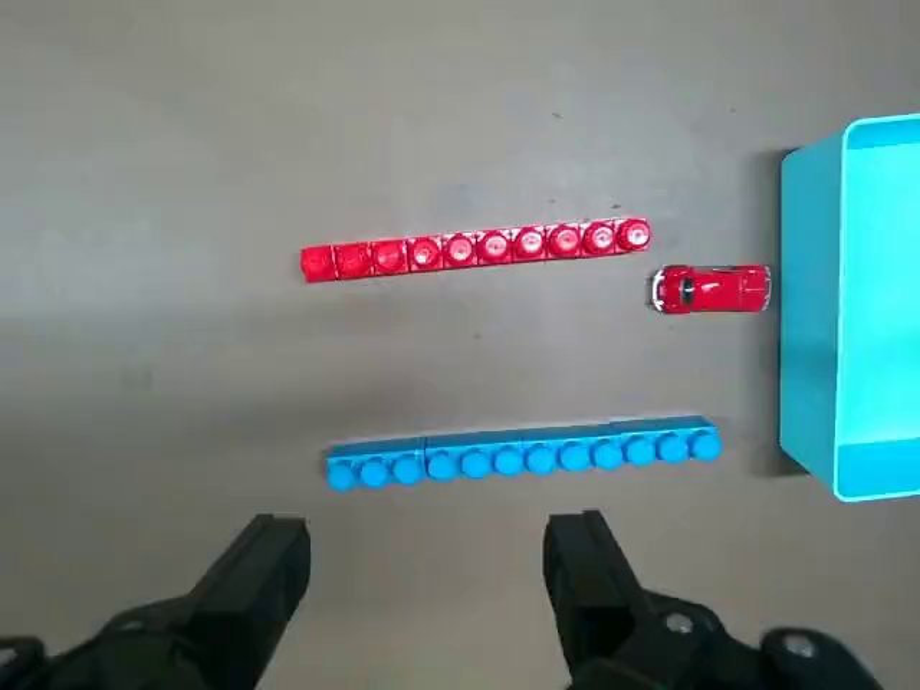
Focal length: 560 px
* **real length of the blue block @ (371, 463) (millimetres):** 89
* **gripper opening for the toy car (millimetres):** 40
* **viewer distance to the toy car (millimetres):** 519
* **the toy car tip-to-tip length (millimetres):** 107
